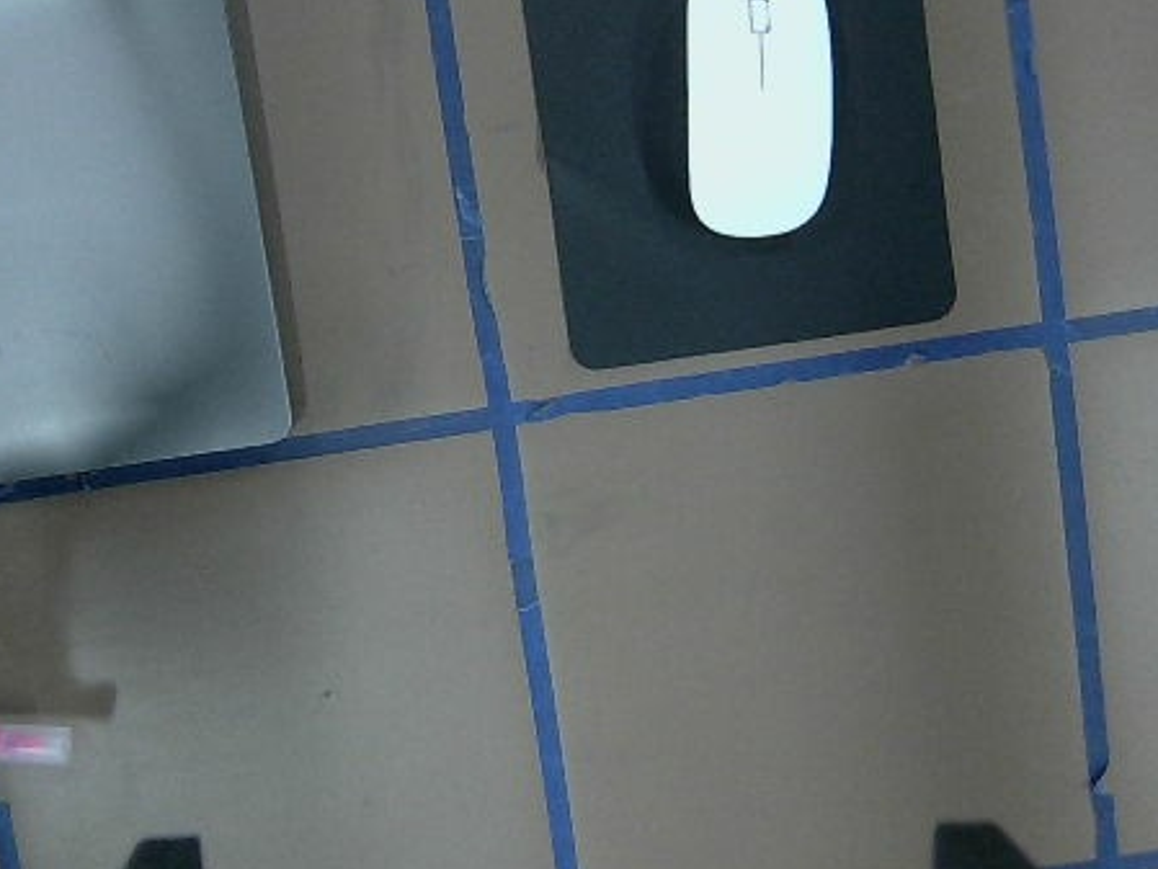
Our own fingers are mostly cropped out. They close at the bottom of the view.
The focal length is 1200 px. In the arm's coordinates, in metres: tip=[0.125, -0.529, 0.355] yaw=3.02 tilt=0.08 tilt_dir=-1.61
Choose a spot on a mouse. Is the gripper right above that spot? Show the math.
Mouse: at (756, 6)
Going straight down, the gripper lands at: (514, 544)
Offset right in the image: about 0.101 m
Offset up in the image: about 0.214 m
Image right, in the arm's axes = (cos(yaw), sin(yaw)) = (cos(3.02), sin(3.02)) = (-0.993, 0.121)
Image up, in the arm's axes = (-sin(yaw), cos(yaw)) = (-0.121, -0.993)
Move = offset right * image right + offset up * image up = 0.101 * (-0.993, 0.121) + 0.214 * (-0.121, -0.993) = (-0.126, -0.200) m
New position = tip + move = (0.125, -0.529) + (-0.126, -0.200) = (-0.001, -0.729) m
Distance to move = sqrt((-0.126)^2 + (-0.200)^2) = 0.236 m
Lined up (within 0.02 m)? 0.236 >= 0.02, so no
